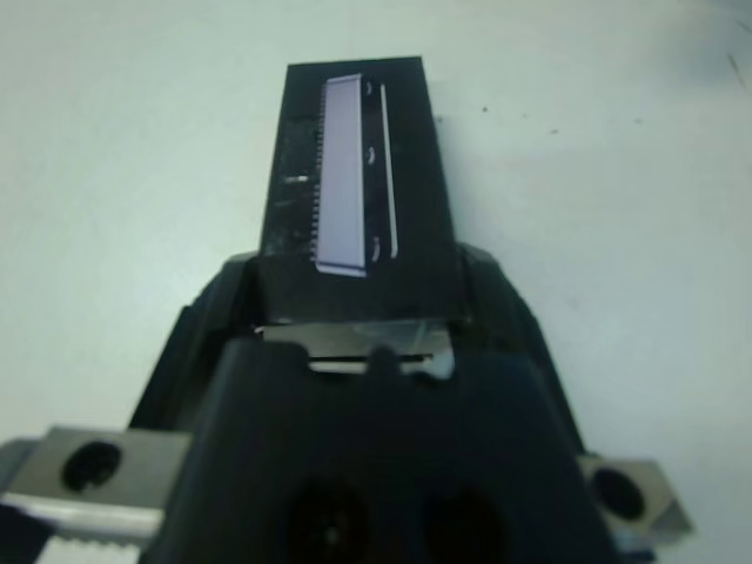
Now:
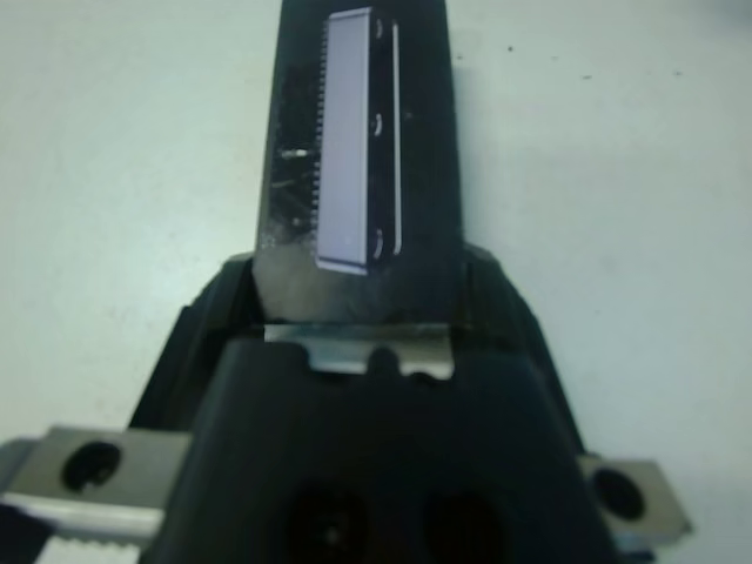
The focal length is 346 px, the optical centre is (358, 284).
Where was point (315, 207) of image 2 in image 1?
moved
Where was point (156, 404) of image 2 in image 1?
on the gripper
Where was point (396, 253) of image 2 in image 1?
moved
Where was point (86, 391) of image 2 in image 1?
hidden
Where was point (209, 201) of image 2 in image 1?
hidden
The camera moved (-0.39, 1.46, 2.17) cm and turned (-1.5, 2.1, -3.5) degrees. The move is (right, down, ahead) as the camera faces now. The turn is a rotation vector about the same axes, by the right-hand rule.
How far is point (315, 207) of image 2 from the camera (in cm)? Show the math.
In image 1: it moved, so can't triangulate
Estimated depth: about 9.7 cm
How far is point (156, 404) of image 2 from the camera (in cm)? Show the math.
In image 1: it moves with the camera, so can't triangulate
Estimated depth: about 6.2 cm
